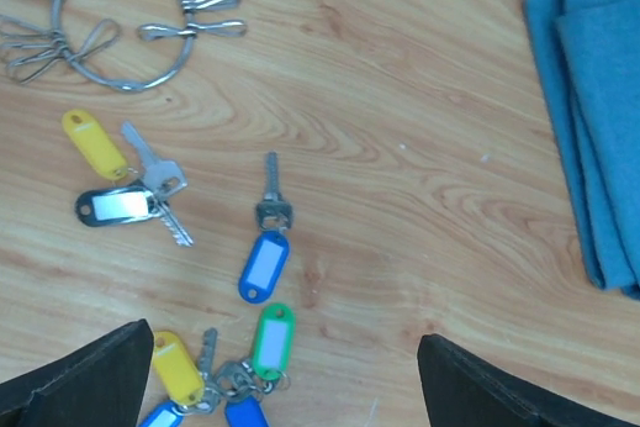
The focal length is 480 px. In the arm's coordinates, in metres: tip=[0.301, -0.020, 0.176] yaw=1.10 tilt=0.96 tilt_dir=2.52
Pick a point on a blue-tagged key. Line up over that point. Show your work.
Blue-tagged key: pixel (263, 264)
Going straight down, the gripper lands at: (231, 327)
Error right in the image ~ 0.018 m
Error up in the image ~ 0.041 m
Image right, in the arm's axes = (cos(yaw), sin(yaw)) = (cos(1.10), sin(1.10)) = (0.454, 0.891)
Image up, in the arm's axes = (-sin(yaw), cos(yaw)) = (-0.891, 0.454)
Move = error right * image right + error up * image up = 0.018 * (0.454, 0.891) + 0.041 * (-0.891, 0.454) = (-0.028, 0.035) m
Target = tip + move = (0.301, -0.020) + (-0.028, 0.035) = (0.273, 0.015) m
Length of the move = sqrt((-0.028)**2 + 0.035**2) = 0.045 m
Lined up before the move (within 0.02 m)? 0.045 >= 0.02, so no
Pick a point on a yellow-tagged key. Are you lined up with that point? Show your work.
Yellow-tagged key: pixel (94, 143)
Going straight down, the gripper lands at: (231, 327)
Error right in the image ~ -0.087 m
Error up in the image ~ 0.109 m
Image right, in the arm's axes = (cos(yaw), sin(yaw)) = (cos(1.10), sin(1.10)) = (0.454, 0.891)
Image up, in the arm's axes = (-sin(yaw), cos(yaw)) = (-0.891, 0.454)
Move = error right * image right + error up * image up = -0.087 * (0.454, 0.891) + 0.109 * (-0.891, 0.454) = (-0.137, -0.028) m
Target = tip + move = (0.301, -0.020) + (-0.137, -0.028) = (0.164, -0.048) m
Length of the move = sqrt((-0.137)**2 + (-0.028)**2) = 0.140 m
Lined up (within 0.02 m)? 0.140 >= 0.02, so no
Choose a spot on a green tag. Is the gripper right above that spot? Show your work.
Green tag: pixel (273, 341)
Going straight down, the gripper lands at: (231, 327)
Error right in the image ~ 0.026 m
Error up in the image ~ -0.008 m
Image right, in the arm's axes = (cos(yaw), sin(yaw)) = (cos(1.10), sin(1.10)) = (0.454, 0.891)
Image up, in the arm's axes = (-sin(yaw), cos(yaw)) = (-0.891, 0.454)
Move = error right * image right + error up * image up = 0.026 * (0.454, 0.891) + (-0.008) * (-0.891, 0.454) = (0.019, 0.020) m
Target = tip + move = (0.301, -0.020) + (0.019, 0.020) = (0.320, 0.000) m
Length of the move = sqrt(0.019**2 + 0.020**2) = 0.028 m
Lined up (within 0.02 m)? 0.028 >= 0.02, so no
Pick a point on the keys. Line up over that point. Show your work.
Keys: pixel (178, 367)
Going straight down, the gripper lands at: (231, 327)
Error right in the image ~ -0.033 m
Error up in the image ~ -0.025 m
Image right, in the arm's axes = (cos(yaw), sin(yaw)) = (cos(1.10), sin(1.10)) = (0.454, 0.891)
Image up, in the arm's axes = (-sin(yaw), cos(yaw)) = (-0.891, 0.454)
Move = error right * image right + error up * image up = -0.033 * (0.454, 0.891) + (-0.025) * (-0.891, 0.454) = (0.007, -0.041) m
Target = tip + move = (0.301, -0.020) + (0.007, -0.041) = (0.308, -0.061) m
Length of the move = sqrt(0.007**2 + (-0.041)**2) = 0.042 m
Lined up before the move (within 0.02 m)? 0.042 >= 0.02, so no
